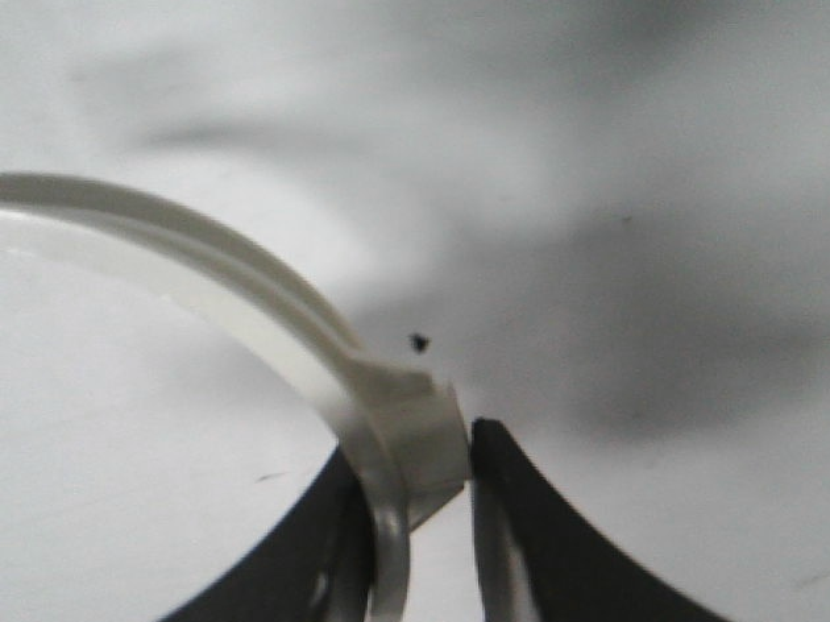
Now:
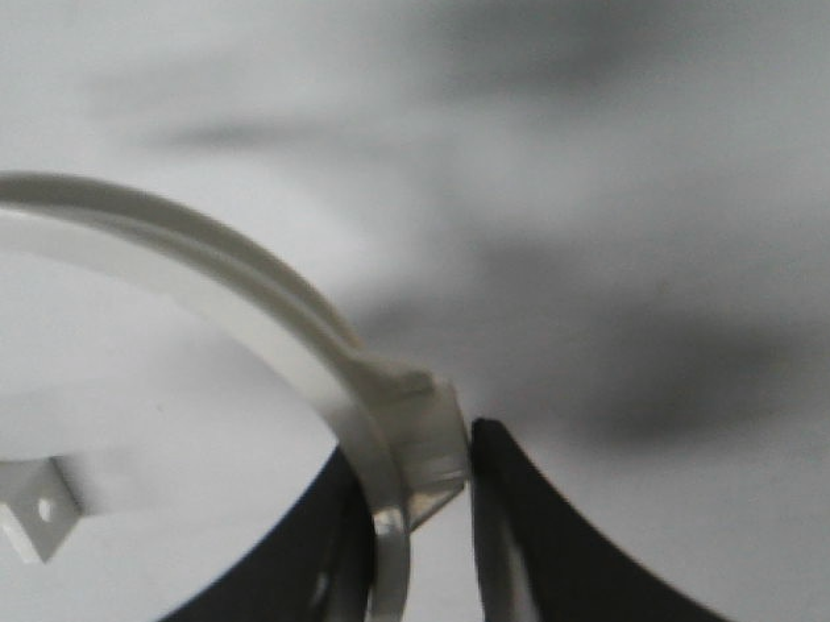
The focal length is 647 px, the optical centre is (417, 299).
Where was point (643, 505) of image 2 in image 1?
out of view
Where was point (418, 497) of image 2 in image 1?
moved
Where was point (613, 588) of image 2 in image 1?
on the gripper
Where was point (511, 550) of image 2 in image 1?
on the gripper
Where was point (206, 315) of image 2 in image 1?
moved
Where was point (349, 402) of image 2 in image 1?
moved
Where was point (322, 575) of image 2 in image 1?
on the gripper
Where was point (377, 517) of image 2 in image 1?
moved
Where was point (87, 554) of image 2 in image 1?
out of view
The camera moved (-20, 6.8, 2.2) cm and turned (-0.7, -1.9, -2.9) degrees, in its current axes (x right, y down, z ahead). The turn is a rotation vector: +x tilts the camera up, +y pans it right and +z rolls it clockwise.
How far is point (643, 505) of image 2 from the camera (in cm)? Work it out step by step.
Same point in image 1: out of view, so can't triangulate
Depth by eye ≈ 18.7 cm
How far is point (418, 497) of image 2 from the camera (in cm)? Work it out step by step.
Same point in image 1: it moved, so can't triangulate
Depth by eye ≈ 10.2 cm
